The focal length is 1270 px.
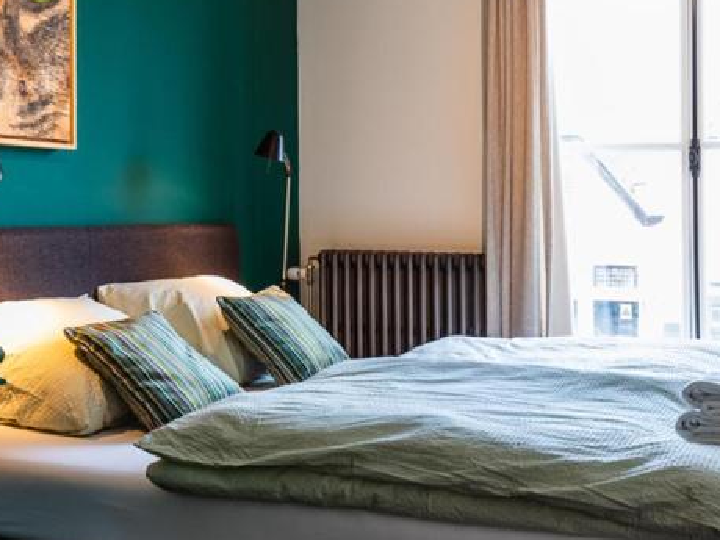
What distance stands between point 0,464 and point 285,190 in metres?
2.90

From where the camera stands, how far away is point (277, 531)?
8.24 ft

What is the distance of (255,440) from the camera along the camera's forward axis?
255 centimetres

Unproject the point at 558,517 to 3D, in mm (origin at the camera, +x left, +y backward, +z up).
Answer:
(-352, -2329, -445)

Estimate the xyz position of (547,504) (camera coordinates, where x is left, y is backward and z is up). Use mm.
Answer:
(-335, -2345, -426)

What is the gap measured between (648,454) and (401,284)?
2.99 m

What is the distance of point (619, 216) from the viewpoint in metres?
5.38

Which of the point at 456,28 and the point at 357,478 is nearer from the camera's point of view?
the point at 357,478

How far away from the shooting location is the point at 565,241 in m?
5.21

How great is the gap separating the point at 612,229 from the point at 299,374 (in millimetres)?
2113

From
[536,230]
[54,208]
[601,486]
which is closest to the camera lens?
[601,486]

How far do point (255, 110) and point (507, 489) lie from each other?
3.14 meters

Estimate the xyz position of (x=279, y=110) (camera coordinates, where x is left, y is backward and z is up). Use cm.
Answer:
(34, -542, 68)

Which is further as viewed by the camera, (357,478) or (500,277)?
(500,277)

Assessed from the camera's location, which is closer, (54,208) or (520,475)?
(520,475)

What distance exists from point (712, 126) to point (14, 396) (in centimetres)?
326

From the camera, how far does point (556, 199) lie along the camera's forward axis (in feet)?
17.0

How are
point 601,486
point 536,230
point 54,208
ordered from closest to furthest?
point 601,486 → point 54,208 → point 536,230

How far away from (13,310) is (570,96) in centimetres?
290

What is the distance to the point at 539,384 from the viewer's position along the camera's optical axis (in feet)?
10.4

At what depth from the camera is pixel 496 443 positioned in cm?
242

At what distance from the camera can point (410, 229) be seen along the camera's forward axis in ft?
17.9

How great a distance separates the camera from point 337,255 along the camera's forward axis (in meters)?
5.42
